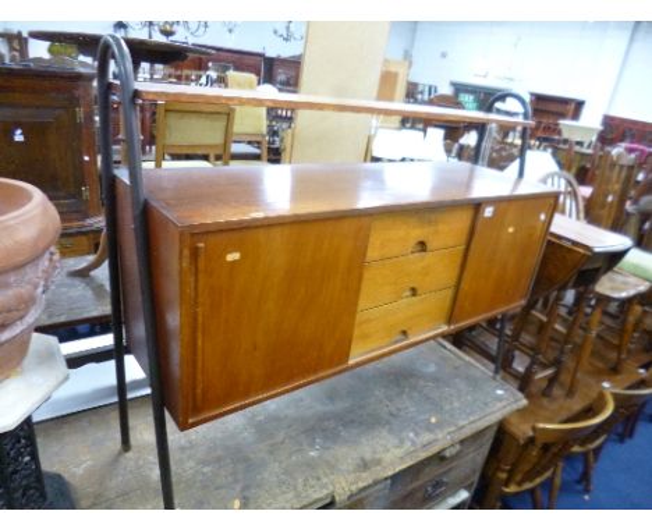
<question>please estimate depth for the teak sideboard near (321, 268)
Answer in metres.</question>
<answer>1.672 metres</answer>
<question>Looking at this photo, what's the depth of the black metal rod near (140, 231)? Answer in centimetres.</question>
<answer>149.3 centimetres</answer>
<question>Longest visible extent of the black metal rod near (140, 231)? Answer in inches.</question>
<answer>41.6 inches</answer>
